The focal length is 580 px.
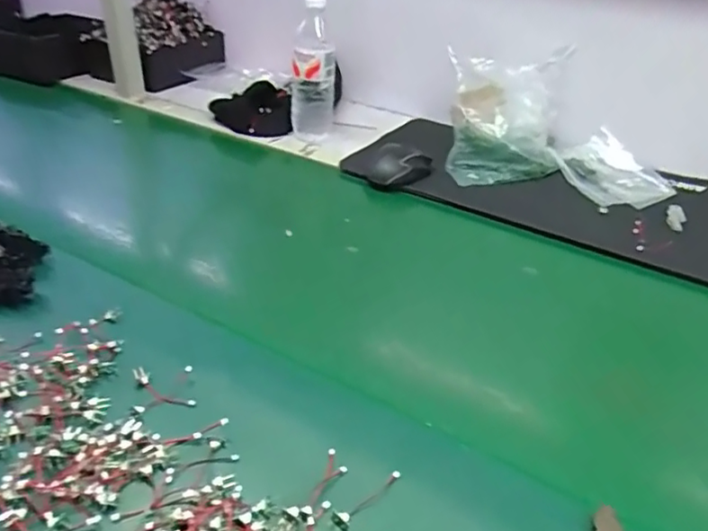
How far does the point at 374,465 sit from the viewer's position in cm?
45.0

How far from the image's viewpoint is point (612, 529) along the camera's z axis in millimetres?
414

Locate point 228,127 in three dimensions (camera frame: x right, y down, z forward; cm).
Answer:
(-22.6, -25.1, 103.7)

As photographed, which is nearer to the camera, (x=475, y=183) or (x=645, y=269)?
(x=645, y=269)

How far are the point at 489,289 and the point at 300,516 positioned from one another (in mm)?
445

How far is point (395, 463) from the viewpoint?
45.1 cm

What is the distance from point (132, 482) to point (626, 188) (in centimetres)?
81.9

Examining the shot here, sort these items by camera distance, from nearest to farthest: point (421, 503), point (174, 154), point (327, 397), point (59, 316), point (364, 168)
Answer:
point (421, 503)
point (327, 397)
point (59, 316)
point (364, 168)
point (174, 154)

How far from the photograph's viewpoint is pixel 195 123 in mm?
1046

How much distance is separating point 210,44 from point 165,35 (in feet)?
0.387

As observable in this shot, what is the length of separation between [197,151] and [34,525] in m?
0.822

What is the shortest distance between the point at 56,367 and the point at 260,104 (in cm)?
62.7

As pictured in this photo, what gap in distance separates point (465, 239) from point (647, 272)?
8.96 inches

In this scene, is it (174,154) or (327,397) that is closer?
(327,397)

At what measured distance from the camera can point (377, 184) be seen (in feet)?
2.804

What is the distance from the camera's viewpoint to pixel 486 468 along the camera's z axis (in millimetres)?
452

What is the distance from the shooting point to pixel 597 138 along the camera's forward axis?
98.3 centimetres

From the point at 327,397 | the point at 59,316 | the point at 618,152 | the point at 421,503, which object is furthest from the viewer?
the point at 618,152

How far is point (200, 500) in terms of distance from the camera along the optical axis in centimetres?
41.1

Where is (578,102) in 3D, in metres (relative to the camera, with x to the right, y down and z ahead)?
(0.381, -0.278, 0.983)

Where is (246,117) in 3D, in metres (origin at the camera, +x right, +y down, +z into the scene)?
(-0.194, -0.266, 1.027)

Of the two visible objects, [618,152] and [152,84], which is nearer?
[618,152]

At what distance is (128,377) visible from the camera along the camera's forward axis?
1.668 ft
